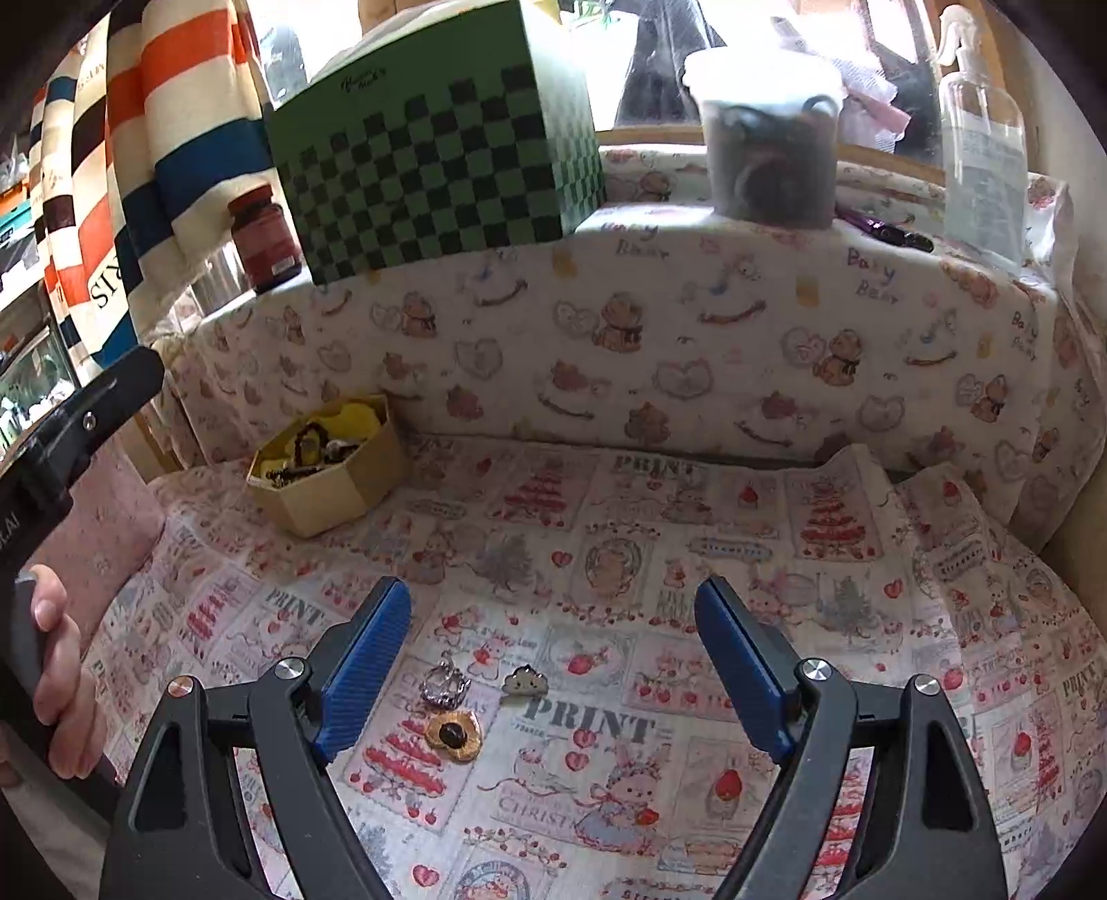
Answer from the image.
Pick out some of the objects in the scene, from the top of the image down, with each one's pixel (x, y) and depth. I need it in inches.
red jar: [268, 251]; 11.1 in
small cloud-shaped charm: [525, 681]; 6.3 in
silver ring: [445, 687]; 6.5 in
gold brooch: [459, 733]; 5.8 in

